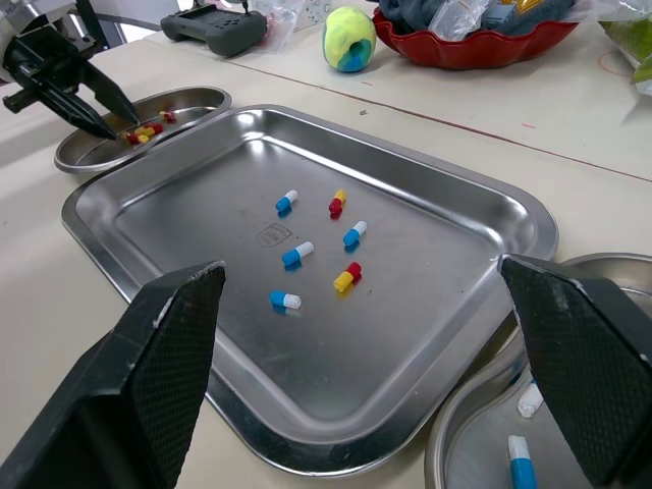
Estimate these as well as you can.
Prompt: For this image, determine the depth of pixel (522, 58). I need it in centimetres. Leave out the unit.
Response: 41.9

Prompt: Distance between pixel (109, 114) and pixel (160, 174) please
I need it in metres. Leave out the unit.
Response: 0.134

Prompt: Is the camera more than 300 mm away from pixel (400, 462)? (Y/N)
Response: N

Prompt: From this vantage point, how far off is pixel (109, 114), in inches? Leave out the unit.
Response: 16.4

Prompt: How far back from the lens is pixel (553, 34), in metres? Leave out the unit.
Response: 0.388

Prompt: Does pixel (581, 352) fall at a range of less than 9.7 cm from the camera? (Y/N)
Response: Y

